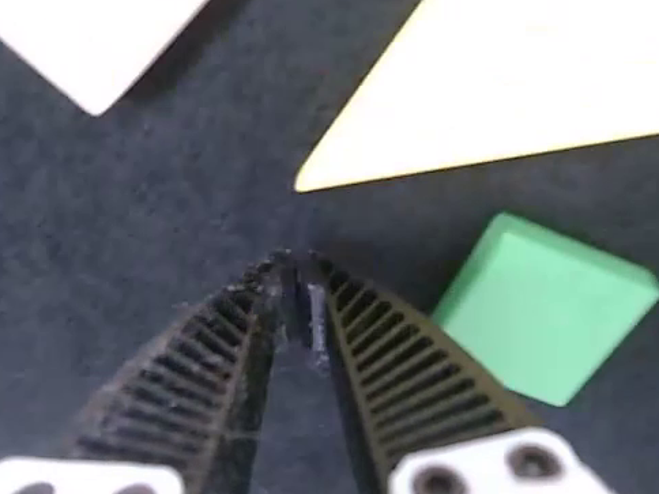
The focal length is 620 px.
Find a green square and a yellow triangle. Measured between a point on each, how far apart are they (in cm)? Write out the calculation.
Green square: pixel (539, 304), depth ≈ 12.4 cm
Yellow triangle: pixel (591, 17), depth ≈ 10.5 cm
Difference across the image ≈ 5.2 cm
Depth difference = 12.4 - 10.5 = 1.9 cm
Distance = √(difference across the image² + depth difference²) = √(5.2² + 1.9²) = 5.5 cm
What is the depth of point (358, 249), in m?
0.133
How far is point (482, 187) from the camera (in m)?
0.125
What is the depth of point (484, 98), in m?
0.112
